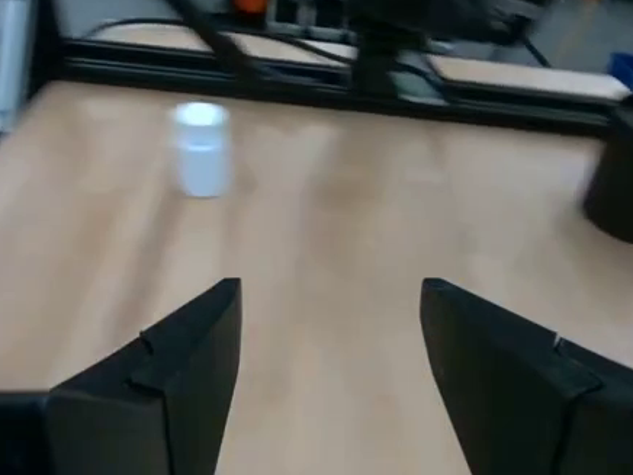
Prompt: Planning a pinch grasp: is the bottle located at column 202, row 128 narrower than the 3.1 centimeters finger gap?
Response: no

Prompt: what length is the bottle located at column 202, row 128
Response: 7.8 centimeters

Prompt: please estimate depth for the bottle located at column 202, row 128
Response: 36.1 centimeters

